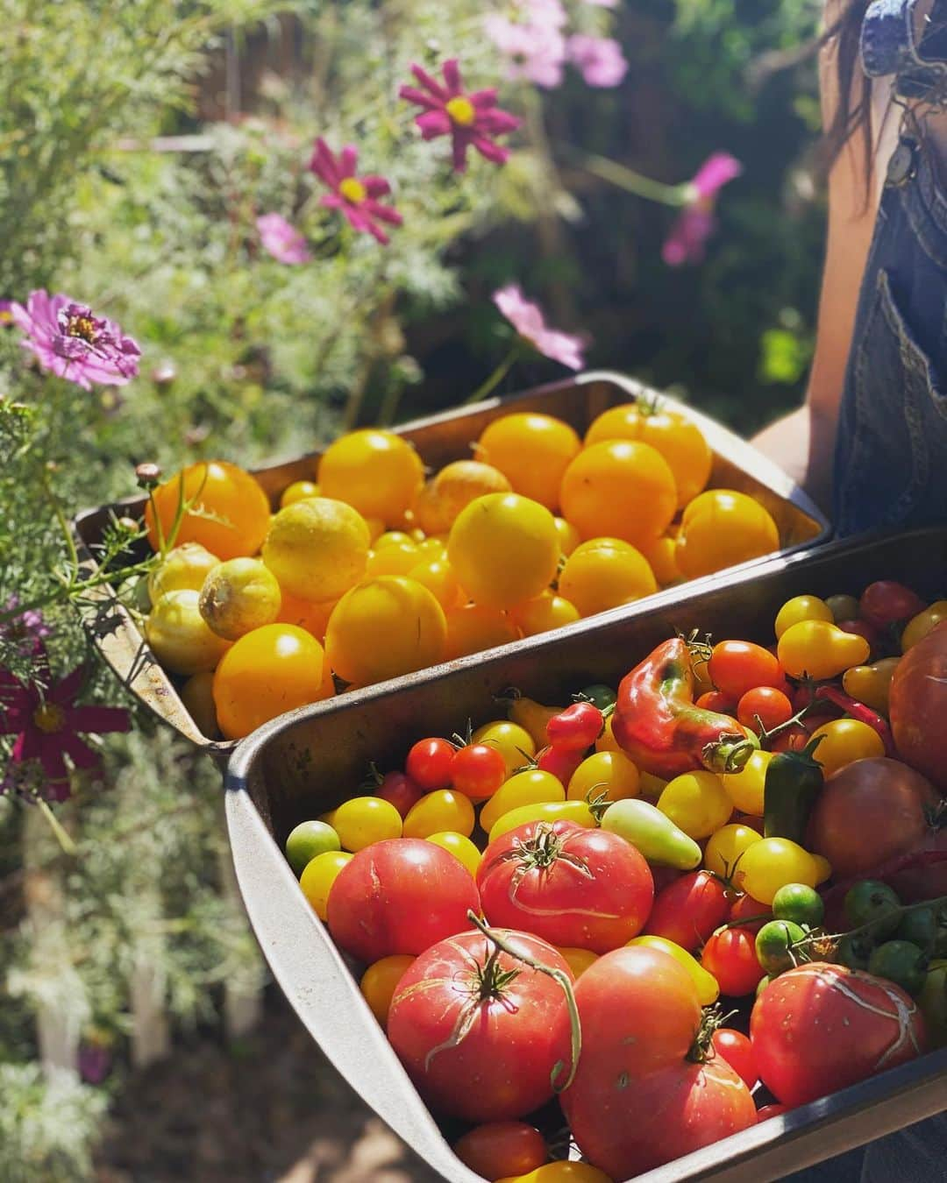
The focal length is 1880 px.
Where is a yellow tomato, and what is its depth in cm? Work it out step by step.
Pixel: (503, 549)
Endpoints: (496, 607), (511, 493)
Apparent size = sqrt((511 - 496)**2 + (607 - 493)**2) = 115 px
True size ~ 5.7 cm
Depth = focal length * true size / apparent size = 1880 * 5.7 / 115 = 93.2 cm
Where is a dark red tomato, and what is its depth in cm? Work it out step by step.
Pixel: (645, 1068)
Endpoints: (626, 950), (662, 1163)
Apparent size = sqrt((662 - 626)**2 + (1163 - 950)**2) = 216 px
True size ~ 8.3 cm
Depth = focal length * true size / apparent size = 1880 * 8.3 / 216 = 72.2 cm
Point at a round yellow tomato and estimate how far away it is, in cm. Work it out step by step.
Pixel: (384, 631)
Endpoints: (327, 652), (443, 609)
Apparent size = sqrt((443 - 327)**2 + (652 - 609)**2) = 124 px
True size ~ 6.0 cm
Depth = focal length * true size / apparent size = 1880 * 6.0 / 124 = 91.0 cm
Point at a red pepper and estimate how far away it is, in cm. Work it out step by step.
Pixel: (675, 719)
Endpoints: (629, 673), (736, 771)
Apparent size = sqrt((736 - 629)**2 + (771 - 673)**2) = 145 px
True size ~ 6.5 cm
Depth = focal length * true size / apparent size = 1880 * 6.5 / 145 = 84.3 cm
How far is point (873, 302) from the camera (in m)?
0.967
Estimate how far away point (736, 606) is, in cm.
92.1
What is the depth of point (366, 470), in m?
1.031
